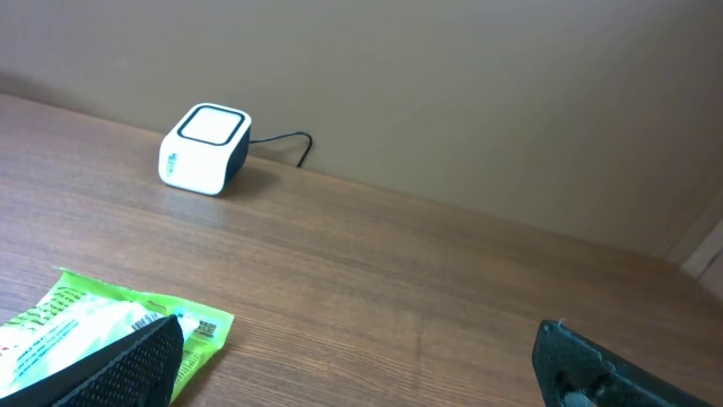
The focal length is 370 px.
Is the larger green snack pouch positioned to the left or right of the gripper in this frame?
left
The larger green snack pouch — how far ahead of the fingertips along the approach axis? Answer in millimeters. Digits only.
124
